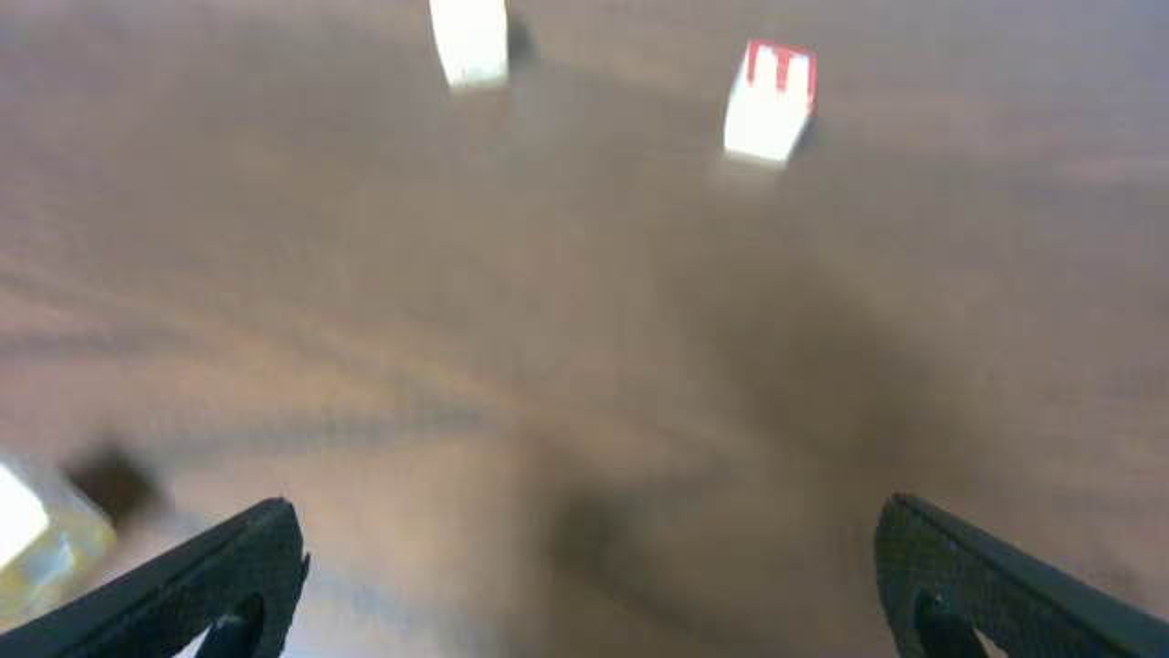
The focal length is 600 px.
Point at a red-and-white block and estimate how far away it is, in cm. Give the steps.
Location: (773, 94)
Edges: (730, 94), (812, 112)
Apparent size = sqrt((812 - 730)^2 + (112 - 94)^2) = 84 px
True size ≈ 3.5 cm
Depth = focal length * true size / apparent size = 600 * 3.5 / 84 = 25.0 cm
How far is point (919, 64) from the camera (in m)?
0.312
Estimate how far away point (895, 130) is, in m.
0.285
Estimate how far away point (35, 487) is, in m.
0.158
